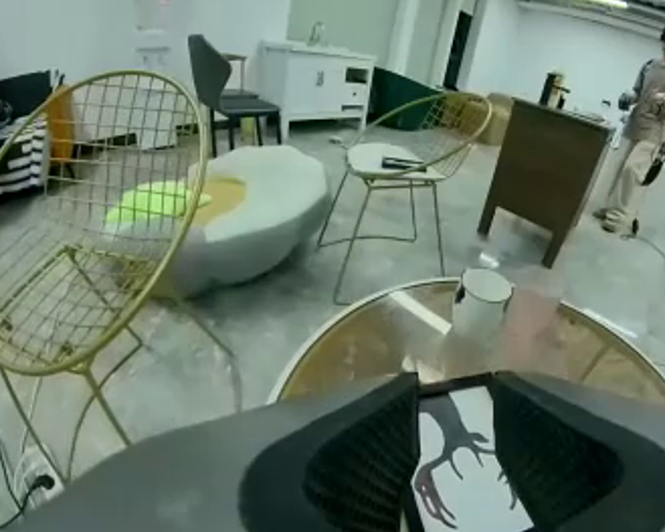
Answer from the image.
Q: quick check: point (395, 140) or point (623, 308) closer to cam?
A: Point (623, 308)
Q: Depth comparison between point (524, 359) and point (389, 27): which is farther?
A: Point (389, 27)
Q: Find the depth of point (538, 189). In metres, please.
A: 1.14m
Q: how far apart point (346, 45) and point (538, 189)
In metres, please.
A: 2.90m
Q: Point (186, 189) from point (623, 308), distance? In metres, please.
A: 2.05m
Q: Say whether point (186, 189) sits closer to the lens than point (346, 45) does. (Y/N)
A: Y
